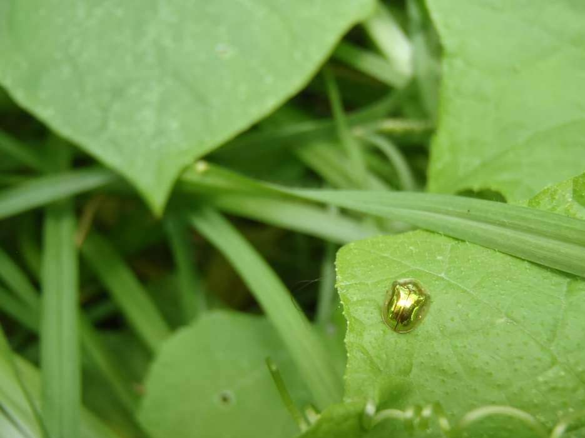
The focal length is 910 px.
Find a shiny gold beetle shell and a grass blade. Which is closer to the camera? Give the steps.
Shiny gold beetle shell: pixel (405, 305), depth: about 10.2 cm
Grass blade: pixel (273, 305), depth: about 12.9 cm
Compare the depths: 10.2 < 12.9
Closer to the camera: shiny gold beetle shell
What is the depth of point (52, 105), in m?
0.122
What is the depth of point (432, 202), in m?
0.111
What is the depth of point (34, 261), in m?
0.150
